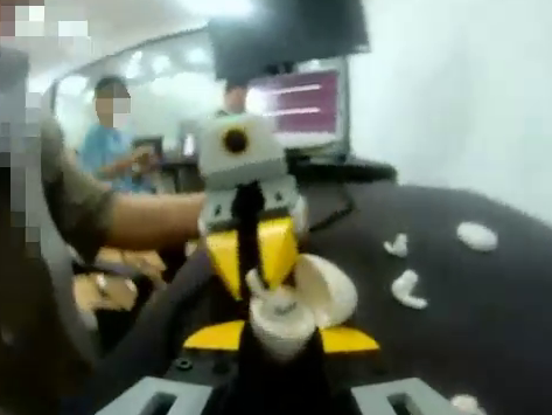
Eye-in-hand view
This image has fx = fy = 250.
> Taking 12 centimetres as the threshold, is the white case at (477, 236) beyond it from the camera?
yes
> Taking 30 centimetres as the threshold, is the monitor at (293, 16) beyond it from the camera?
yes
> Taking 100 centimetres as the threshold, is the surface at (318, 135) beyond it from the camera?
no
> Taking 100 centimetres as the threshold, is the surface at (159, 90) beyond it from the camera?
yes
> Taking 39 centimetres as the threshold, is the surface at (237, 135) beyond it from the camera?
no
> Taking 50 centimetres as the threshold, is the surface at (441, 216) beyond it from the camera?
no
